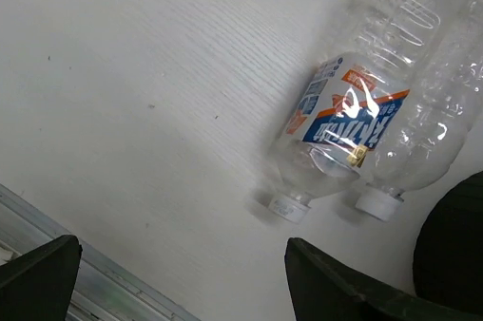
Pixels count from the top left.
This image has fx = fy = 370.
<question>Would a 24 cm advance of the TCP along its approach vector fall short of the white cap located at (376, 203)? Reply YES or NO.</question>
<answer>NO</answer>
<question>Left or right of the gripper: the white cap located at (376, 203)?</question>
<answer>right</answer>
